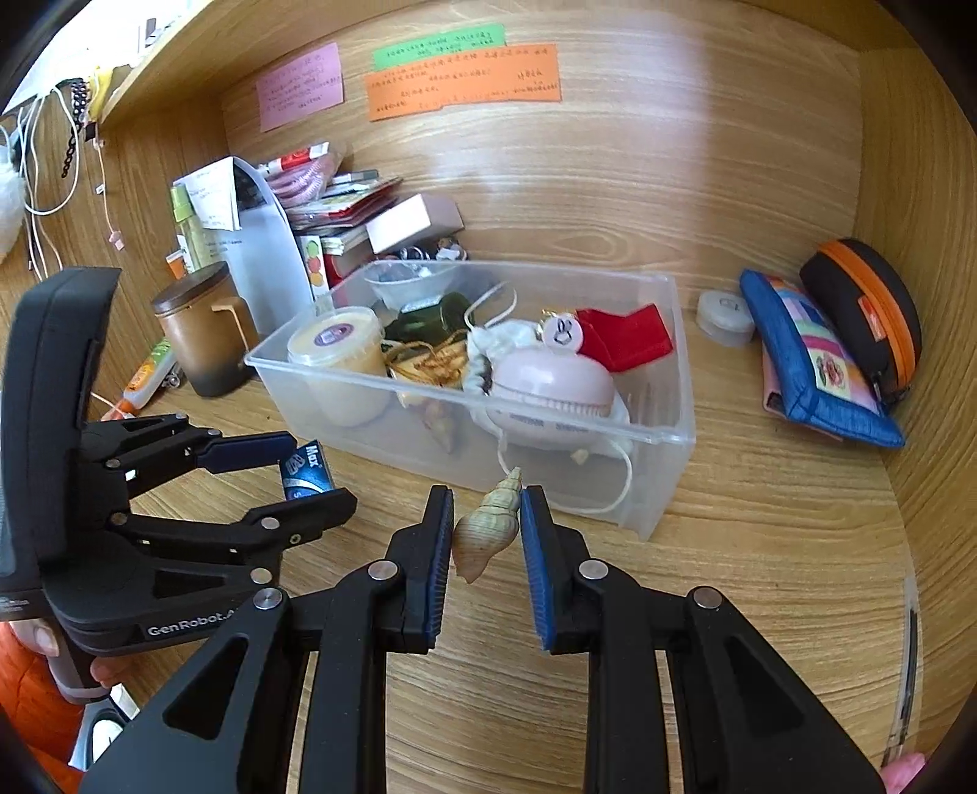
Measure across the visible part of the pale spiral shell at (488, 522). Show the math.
True span ≈ 1.6 cm
Edge pixels: (474, 509), (511, 544)
Span in the image = √((511 - 474)² + (544 - 509)²) = 51 px
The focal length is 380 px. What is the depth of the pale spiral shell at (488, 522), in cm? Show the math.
Depth = focal length · true span / span in the image = 380 · 1.6 / 51 = 11.9 cm
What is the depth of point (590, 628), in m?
0.06
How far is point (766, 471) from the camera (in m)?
0.20
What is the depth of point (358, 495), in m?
0.22
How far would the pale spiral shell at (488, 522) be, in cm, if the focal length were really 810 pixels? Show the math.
Depth = focal length · true span / span in the image = 810 · 1.6 / 51 = 25.4 cm
